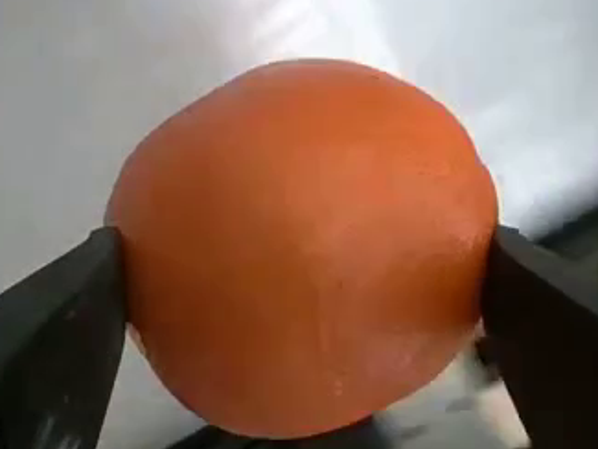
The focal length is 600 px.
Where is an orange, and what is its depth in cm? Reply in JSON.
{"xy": [302, 205], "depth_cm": 8.5}
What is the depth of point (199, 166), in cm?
9.0
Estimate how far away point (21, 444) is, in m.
0.066
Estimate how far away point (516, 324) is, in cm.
9.1
